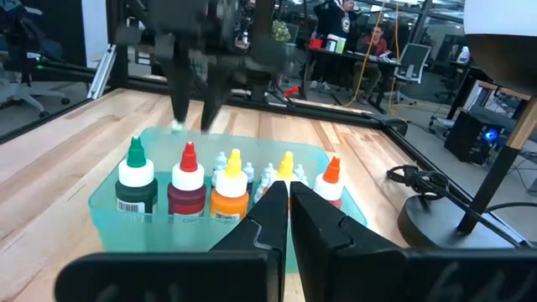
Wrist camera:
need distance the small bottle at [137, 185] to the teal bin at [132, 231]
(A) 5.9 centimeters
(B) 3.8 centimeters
B
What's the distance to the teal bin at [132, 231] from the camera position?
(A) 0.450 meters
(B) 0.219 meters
B
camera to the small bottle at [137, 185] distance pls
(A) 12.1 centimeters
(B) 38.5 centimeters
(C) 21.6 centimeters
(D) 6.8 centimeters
C
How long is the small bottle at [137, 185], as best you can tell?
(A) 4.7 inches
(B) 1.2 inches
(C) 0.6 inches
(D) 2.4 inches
D
